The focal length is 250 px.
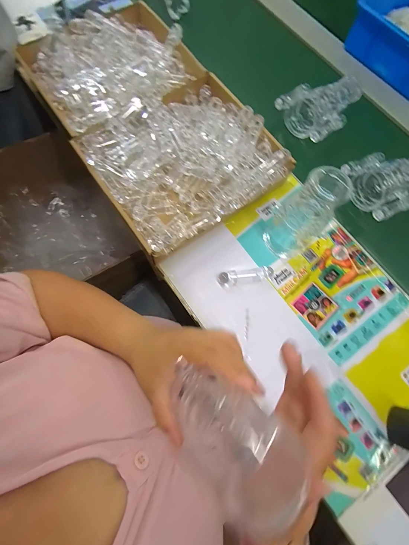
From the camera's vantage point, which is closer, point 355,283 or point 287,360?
point 287,360

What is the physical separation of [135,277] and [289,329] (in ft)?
1.250

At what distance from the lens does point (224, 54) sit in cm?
77.1

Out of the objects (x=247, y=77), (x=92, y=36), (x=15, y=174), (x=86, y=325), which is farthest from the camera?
(x=247, y=77)

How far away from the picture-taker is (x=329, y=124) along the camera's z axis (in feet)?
1.724

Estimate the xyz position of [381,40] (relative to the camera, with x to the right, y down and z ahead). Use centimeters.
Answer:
(40.8, -53.4, 58.1)

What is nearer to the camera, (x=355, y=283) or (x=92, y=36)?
(x=355, y=283)

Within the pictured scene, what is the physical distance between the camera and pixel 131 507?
0.695ft

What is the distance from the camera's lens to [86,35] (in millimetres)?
541

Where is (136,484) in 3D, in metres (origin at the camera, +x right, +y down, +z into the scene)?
(-0.061, 0.189, 0.225)

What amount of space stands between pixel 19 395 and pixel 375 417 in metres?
0.480

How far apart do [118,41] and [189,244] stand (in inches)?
18.17

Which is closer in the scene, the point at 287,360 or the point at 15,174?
the point at 287,360

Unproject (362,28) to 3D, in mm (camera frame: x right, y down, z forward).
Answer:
(373, -575, 594)

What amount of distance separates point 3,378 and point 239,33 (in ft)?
3.184

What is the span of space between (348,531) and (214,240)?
1.565 ft

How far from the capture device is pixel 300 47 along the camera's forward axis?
2.217ft

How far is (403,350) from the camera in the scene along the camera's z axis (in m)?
0.424

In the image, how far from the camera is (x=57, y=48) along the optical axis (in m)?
0.527

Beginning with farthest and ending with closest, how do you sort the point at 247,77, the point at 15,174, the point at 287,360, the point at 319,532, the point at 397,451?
the point at 247,77 > the point at 15,174 > the point at 319,532 > the point at 397,451 > the point at 287,360

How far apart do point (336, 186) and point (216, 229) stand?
8.11 inches

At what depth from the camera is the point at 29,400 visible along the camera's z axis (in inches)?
8.40

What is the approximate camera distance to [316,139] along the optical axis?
520 millimetres
